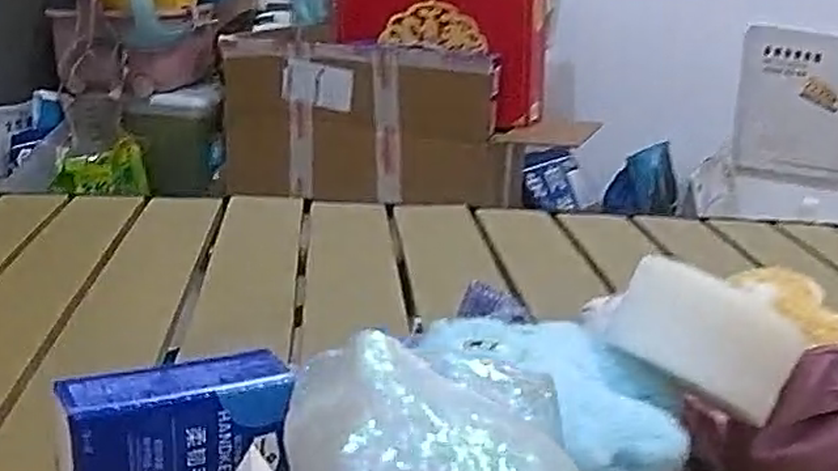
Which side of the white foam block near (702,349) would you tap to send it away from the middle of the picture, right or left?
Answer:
Left.
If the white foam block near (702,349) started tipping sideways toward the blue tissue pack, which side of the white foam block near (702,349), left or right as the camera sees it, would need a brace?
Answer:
Left.
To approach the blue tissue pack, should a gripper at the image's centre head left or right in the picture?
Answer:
Left.
